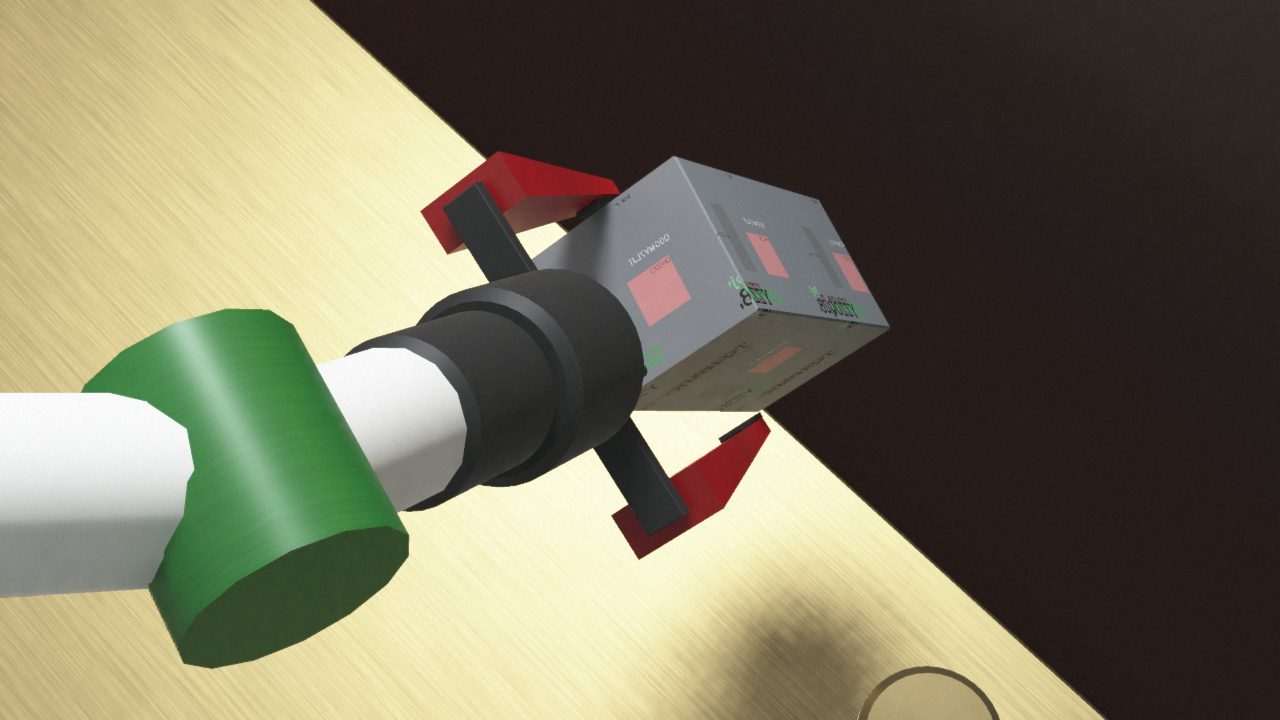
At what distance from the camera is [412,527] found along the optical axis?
0.93m

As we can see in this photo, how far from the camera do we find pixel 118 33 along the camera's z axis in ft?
3.51

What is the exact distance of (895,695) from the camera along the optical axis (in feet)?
2.49

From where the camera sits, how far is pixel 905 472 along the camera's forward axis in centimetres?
148.5

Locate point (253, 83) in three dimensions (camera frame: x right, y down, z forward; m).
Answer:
(-0.241, -0.172, 1.049)

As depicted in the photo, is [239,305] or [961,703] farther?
[239,305]

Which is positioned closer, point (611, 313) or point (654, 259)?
point (611, 313)

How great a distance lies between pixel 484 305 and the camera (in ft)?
1.60

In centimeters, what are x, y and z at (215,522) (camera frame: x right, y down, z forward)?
(-8.8, 3.4, 34.8)

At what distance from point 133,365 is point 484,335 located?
0.394 feet

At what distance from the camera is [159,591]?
0.36 metres

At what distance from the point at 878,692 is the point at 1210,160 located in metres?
0.30

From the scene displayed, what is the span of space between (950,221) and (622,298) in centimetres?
48.4

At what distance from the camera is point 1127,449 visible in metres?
1.10

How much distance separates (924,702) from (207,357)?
0.48m

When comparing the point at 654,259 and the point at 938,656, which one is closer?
the point at 654,259

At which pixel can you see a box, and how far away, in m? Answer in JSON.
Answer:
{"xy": [723, 286], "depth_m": 0.612}

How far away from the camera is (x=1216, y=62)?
0.75m
